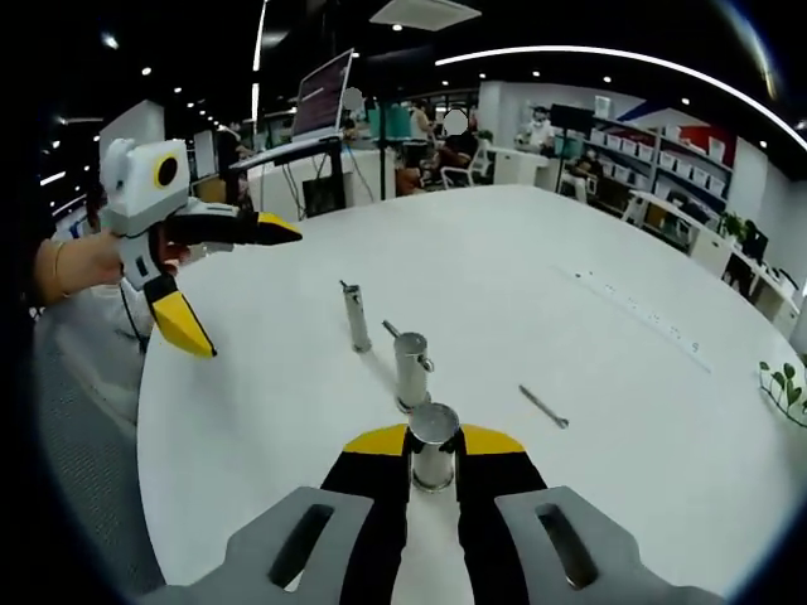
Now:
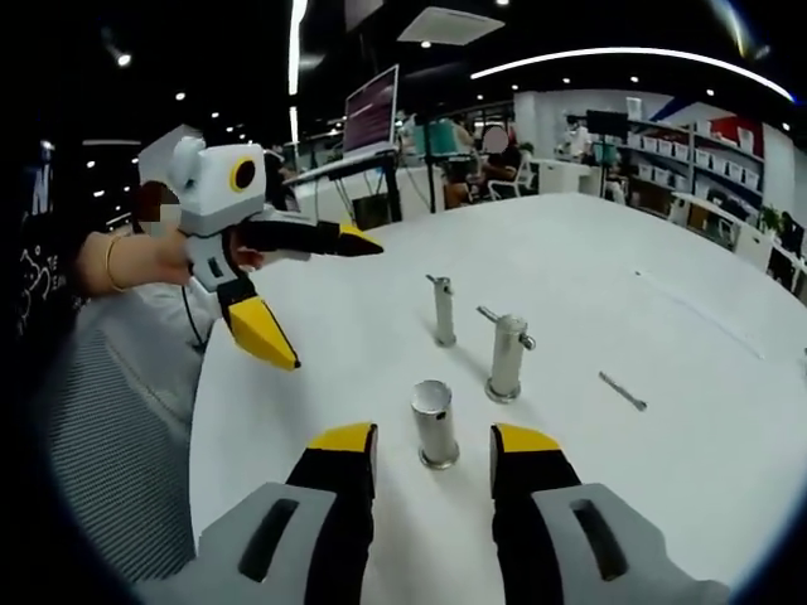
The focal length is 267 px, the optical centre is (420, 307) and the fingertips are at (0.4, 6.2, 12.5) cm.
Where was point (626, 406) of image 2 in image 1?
[547, 423]
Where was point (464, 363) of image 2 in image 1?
[378, 371]
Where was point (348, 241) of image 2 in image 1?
[268, 230]
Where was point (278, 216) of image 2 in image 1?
[202, 208]
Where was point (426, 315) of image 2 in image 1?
[344, 318]
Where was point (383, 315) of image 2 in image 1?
[306, 314]
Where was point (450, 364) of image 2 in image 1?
[365, 370]
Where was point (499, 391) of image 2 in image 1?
[407, 403]
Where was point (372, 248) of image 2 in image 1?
[291, 236]
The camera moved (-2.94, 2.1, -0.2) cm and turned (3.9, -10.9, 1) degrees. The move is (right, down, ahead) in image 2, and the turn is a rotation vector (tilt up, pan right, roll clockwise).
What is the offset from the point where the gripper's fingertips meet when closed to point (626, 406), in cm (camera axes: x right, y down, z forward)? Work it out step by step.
Match in image 1: (547, 423)
Lens distortion: too large to triangulate
Depth ≈ 14.7 cm
Right of the camera ≈ 15.6 cm
Down from the camera ≈ 7.6 cm
From the fingertips = (right, down, depth) − fingertips = (15.6, 7.6, 14.7) − (0.4, 6.2, 12.5) = (15.2, 1.4, 2.2) cm
Would closing now pinch that exact spot? no
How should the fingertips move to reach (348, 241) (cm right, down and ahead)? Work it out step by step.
Match in image 1: (268, 230)
Lens distortion: too large to triangulate
Depth ≈ 22.6 cm
Right of the camera ≈ -6.4 cm
Down from the camera ≈ -5.8 cm
From the fingertips = (right, down, depth) − fingertips = (-6.4, -5.8, 22.6) − (0.4, 6.2, 12.5) = (-6.8, -12.0, 10.1) cm
Would closing now pinch that exact spot? no
